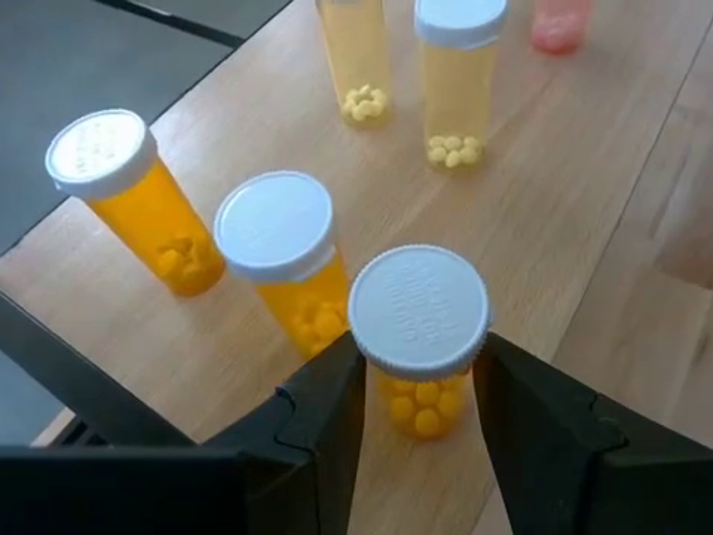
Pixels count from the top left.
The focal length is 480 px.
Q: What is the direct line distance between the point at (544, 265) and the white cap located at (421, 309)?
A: approx. 86 millimeters
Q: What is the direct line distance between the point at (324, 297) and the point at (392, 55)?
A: approx. 147 millimeters
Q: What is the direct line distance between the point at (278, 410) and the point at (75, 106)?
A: approx. 2170 millimeters
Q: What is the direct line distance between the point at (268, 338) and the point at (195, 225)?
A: approx. 43 millimeters
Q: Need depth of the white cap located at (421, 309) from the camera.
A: approx. 85 millimeters
